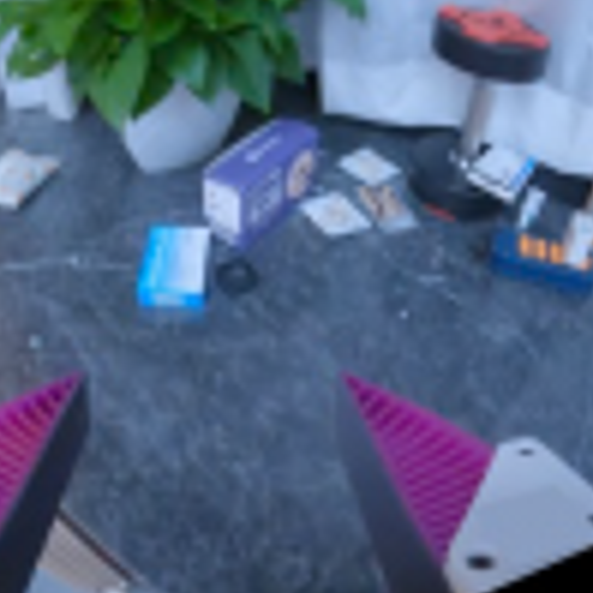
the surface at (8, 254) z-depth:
0.619 m
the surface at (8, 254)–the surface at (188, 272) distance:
0.256 m
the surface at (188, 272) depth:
0.594 m
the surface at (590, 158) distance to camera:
0.683 m
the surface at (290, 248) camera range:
0.670 m
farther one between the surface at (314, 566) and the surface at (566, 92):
the surface at (566, 92)
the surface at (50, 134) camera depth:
0.809 m
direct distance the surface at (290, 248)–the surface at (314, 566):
0.395 m
